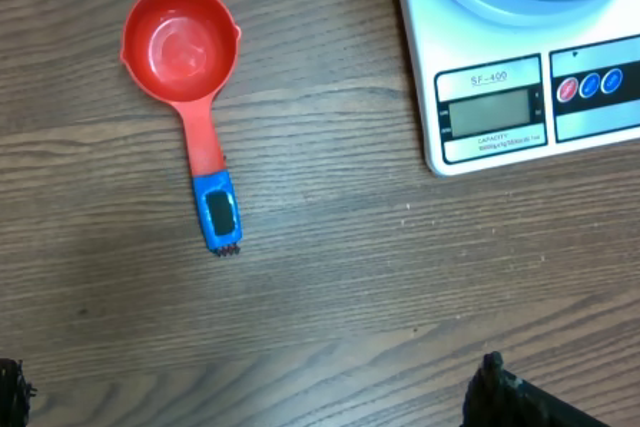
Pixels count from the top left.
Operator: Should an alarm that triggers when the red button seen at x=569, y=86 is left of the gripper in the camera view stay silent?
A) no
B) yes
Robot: B
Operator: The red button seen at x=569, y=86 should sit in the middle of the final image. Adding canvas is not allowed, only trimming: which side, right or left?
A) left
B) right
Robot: A
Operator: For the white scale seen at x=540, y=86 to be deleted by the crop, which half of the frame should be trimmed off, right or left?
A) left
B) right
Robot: B
